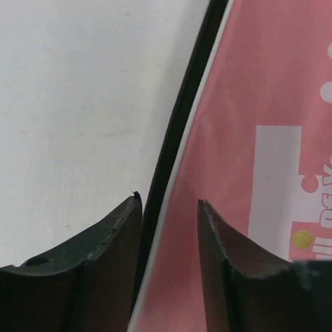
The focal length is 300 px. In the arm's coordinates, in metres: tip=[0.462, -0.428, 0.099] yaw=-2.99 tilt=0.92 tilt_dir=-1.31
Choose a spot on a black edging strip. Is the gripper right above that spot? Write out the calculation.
Black edging strip: pixel (176, 124)
Going straight down, the gripper lands at: (185, 195)
Gap right in the image ≈ -0.007 m
Gap up in the image ≈ 0.053 m
Image right, in the arm's axes = (cos(yaw), sin(yaw)) = (cos(-2.99), sin(-2.99)) = (-0.989, -0.151)
Image up, in the arm's axes = (-sin(yaw), cos(yaw)) = (0.151, -0.989)
Move = gap right × image right + gap up × image up = -0.007 × (-0.989, -0.151) + 0.053 × (0.151, -0.989) = (0.015, -0.051) m
Goal = tip + move = (0.462, -0.428) + (0.015, -0.051) = (0.477, -0.479) m
Length of the move = √(0.015² + (-0.051)²) = 0.053 m
Lined up (within 0.02 m)? 0.053 ≥ 0.02, so no
